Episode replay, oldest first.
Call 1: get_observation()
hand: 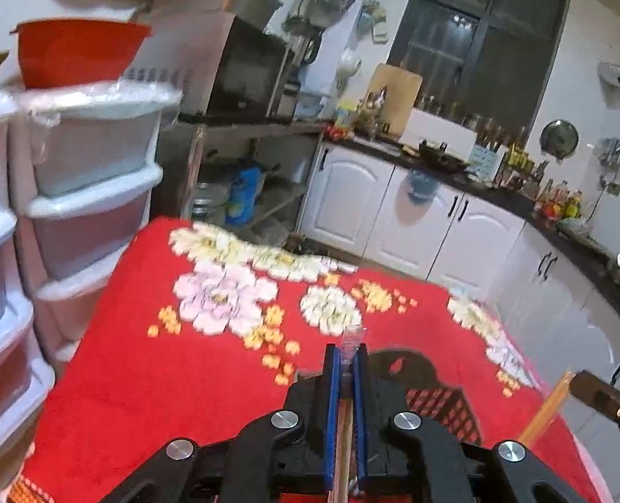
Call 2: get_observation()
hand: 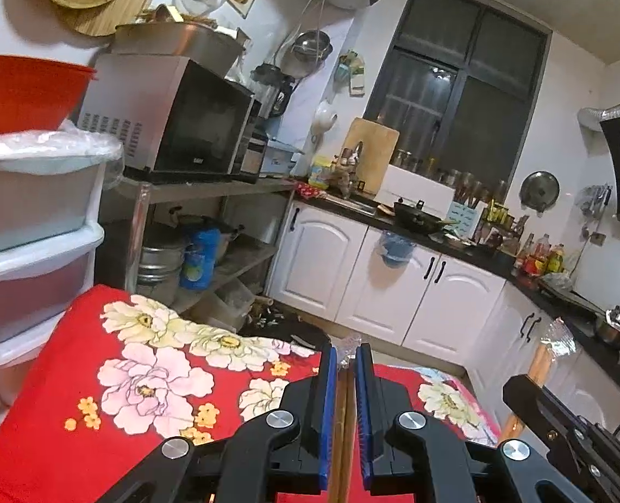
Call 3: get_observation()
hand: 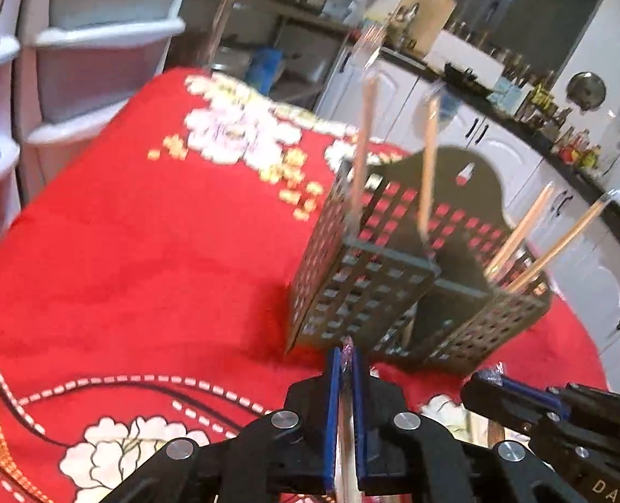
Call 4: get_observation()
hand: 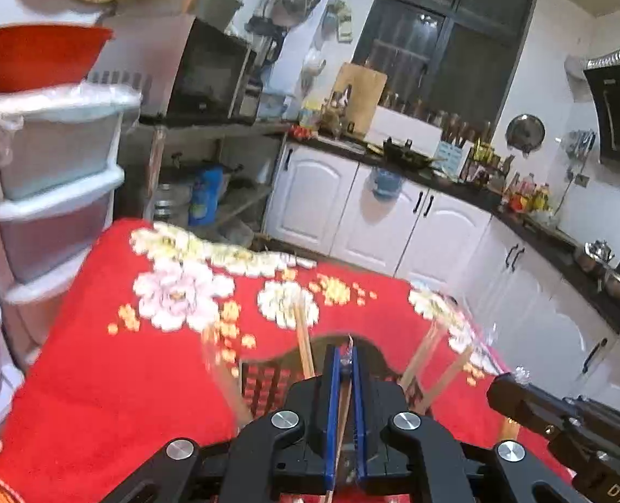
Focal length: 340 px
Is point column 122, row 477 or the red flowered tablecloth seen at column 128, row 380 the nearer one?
Of the red flowered tablecloth seen at column 128, row 380 and point column 122, row 477, the one nearer the lens is point column 122, row 477.
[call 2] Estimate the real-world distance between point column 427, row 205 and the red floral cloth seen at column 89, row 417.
The Euclidean distance from point column 427, row 205 to the red floral cloth seen at column 89, row 417 measures 7.2 ft.
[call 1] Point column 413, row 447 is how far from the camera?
Point column 413, row 447 lies at roughly 0.2 ft from the camera.
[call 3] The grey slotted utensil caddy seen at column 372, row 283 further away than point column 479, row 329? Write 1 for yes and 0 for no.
0
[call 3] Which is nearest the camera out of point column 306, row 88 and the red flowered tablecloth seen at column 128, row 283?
When point column 306, row 88 and the red flowered tablecloth seen at column 128, row 283 are compared by distance to the camera, the closer is the red flowered tablecloth seen at column 128, row 283.
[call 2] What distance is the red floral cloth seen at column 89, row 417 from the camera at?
The scene depth at the red floral cloth seen at column 89, row 417 is 1.0 ft.
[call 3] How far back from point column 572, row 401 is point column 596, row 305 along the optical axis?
The depth of point column 596, row 305 exceeds that of point column 572, row 401 by 2.1 ft.
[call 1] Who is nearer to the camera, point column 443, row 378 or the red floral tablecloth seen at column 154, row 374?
Of point column 443, row 378 and the red floral tablecloth seen at column 154, row 374, the camera is closer to the red floral tablecloth seen at column 154, row 374.
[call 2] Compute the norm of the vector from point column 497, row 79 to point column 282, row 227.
As the crow flies, point column 497, row 79 to point column 282, row 227 is 6.3 ft.
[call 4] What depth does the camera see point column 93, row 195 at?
Looking through the camera, point column 93, row 195 is about 1.8 ft away.
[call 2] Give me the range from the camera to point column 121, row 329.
Point column 121, row 329 sits 1.5 ft from the camera.
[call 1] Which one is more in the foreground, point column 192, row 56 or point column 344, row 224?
From the camera's viewpoint, the closer of point column 192, row 56 and point column 344, row 224 is point column 192, row 56.
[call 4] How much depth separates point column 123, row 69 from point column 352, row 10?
Subtracting the depth of point column 123, row 69 from that of point column 352, row 10 gives 4.1 ft.
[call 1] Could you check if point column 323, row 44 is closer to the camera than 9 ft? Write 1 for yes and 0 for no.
1
